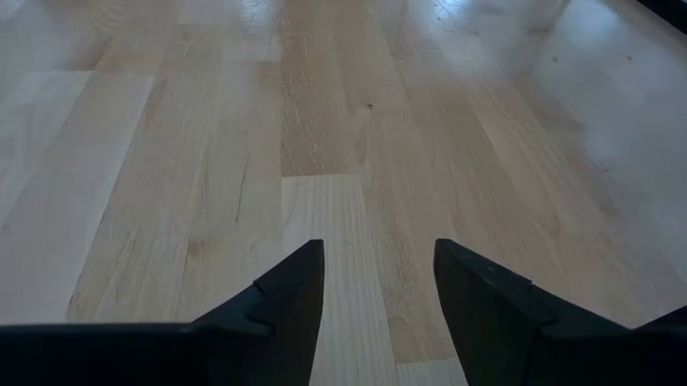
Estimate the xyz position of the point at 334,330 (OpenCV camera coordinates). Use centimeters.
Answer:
(-0.5, 5.6, 14.3)

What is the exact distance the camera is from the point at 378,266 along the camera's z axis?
163 mm

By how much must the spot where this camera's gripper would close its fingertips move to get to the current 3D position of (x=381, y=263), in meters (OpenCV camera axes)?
(0.006, 0.014, 0.055)

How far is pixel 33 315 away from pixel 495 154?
0.24 meters

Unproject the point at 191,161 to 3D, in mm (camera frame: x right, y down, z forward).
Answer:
(-86, -19, 195)

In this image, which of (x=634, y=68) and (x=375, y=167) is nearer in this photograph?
(x=375, y=167)

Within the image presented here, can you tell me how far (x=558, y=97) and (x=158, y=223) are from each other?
283mm

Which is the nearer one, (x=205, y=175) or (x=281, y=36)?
(x=205, y=175)

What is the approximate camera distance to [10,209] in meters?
0.17

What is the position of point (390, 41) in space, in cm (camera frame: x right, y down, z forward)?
(3.7, -12.9, 29.4)

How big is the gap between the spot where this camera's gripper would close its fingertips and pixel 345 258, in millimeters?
57

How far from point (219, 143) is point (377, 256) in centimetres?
11.5

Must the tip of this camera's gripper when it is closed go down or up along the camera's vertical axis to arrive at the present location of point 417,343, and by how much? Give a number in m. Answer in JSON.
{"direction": "down", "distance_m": 0.043}

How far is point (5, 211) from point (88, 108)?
0.262ft

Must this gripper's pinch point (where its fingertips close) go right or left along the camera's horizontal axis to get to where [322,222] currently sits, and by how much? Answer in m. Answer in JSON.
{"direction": "left", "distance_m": 0.022}

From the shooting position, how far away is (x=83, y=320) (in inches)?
5.44

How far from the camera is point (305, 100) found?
0.24 meters

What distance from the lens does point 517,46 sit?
0.31 metres

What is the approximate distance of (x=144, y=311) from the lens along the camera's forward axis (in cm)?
14.2

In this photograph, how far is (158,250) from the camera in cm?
15.9

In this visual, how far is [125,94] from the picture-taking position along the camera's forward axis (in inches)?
8.95

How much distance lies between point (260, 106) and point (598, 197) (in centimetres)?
21.3

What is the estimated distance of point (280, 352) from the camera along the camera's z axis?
6.2 cm

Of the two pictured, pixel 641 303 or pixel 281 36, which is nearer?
pixel 641 303

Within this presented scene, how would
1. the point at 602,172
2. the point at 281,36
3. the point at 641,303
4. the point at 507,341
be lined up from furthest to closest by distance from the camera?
the point at 281,36, the point at 602,172, the point at 641,303, the point at 507,341

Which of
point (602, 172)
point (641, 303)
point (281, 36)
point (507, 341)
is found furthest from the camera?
point (281, 36)

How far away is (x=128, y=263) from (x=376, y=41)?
0.800ft
